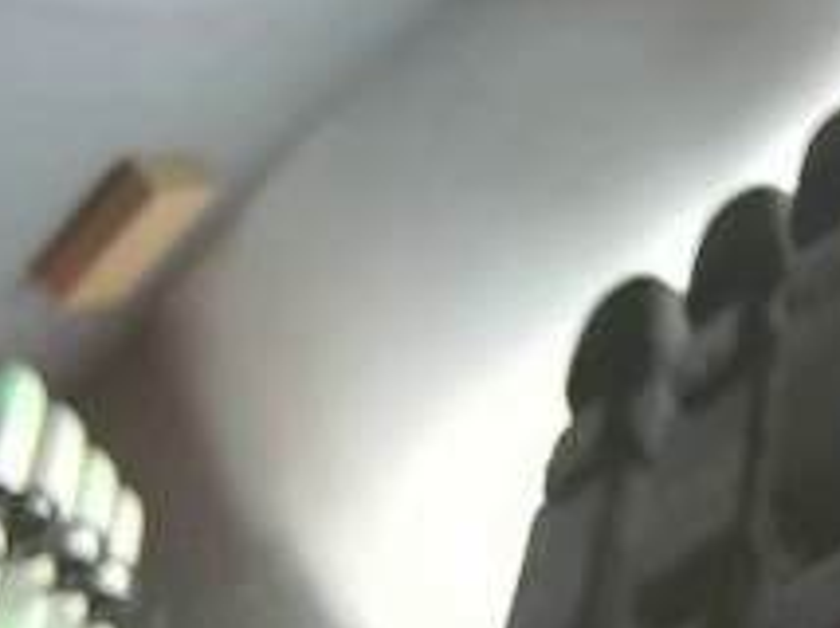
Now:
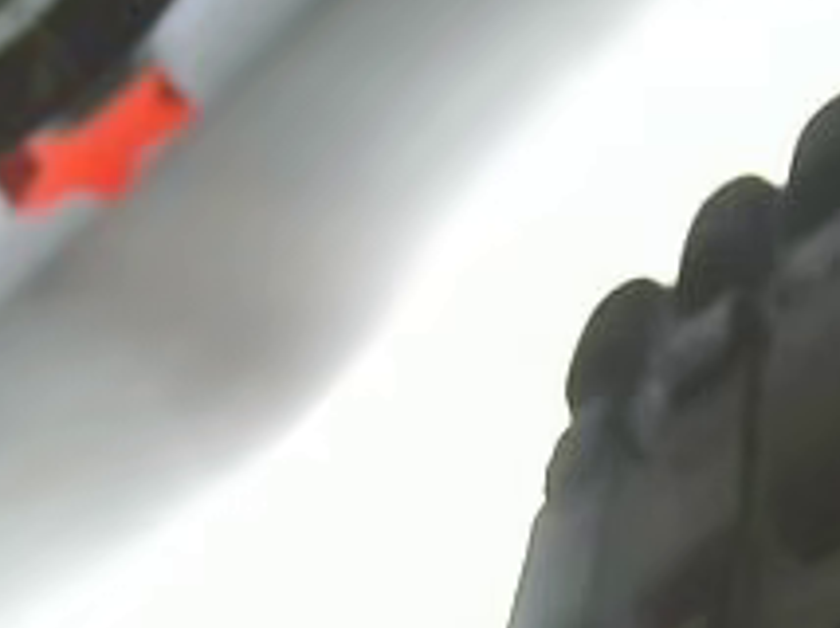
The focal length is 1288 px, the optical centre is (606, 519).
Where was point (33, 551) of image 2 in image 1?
[507, 231]
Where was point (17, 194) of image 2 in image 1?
out of view
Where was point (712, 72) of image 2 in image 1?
out of view
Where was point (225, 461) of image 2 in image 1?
[709, 140]
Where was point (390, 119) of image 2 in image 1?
out of view
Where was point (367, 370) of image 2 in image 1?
out of view
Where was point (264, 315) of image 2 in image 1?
out of view
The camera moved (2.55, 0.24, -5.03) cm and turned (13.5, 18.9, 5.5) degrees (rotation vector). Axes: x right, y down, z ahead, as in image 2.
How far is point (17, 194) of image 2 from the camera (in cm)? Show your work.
Match in image 1: out of view, so can't triangulate
Depth ≈ 37.5 cm
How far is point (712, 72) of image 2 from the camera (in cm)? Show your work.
Match in image 1: out of view, so can't triangulate
Depth ≈ 45.8 cm
